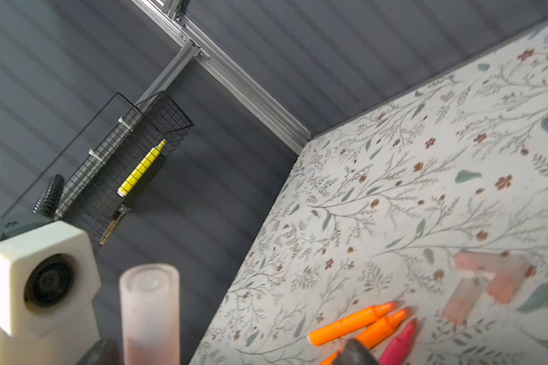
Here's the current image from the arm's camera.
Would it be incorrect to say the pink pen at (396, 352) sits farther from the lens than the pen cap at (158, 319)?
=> No.
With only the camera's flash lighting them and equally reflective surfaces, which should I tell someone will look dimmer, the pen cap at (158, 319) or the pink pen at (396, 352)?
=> The pink pen.
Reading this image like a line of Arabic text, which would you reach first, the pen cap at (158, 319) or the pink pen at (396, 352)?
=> The pink pen.
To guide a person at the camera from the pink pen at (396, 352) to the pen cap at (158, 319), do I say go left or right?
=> Left.
